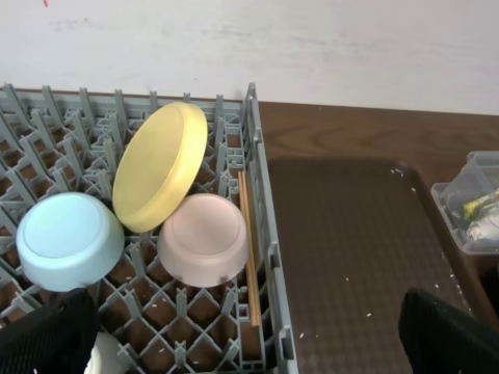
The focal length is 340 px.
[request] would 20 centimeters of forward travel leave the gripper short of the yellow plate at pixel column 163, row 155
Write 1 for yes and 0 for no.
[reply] 1
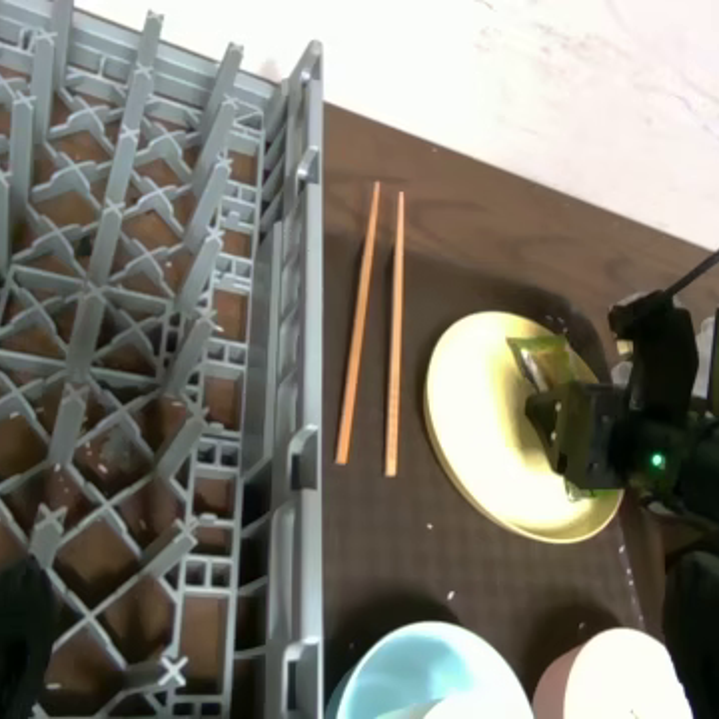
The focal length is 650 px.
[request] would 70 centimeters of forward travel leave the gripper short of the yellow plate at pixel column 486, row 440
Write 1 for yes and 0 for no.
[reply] 0
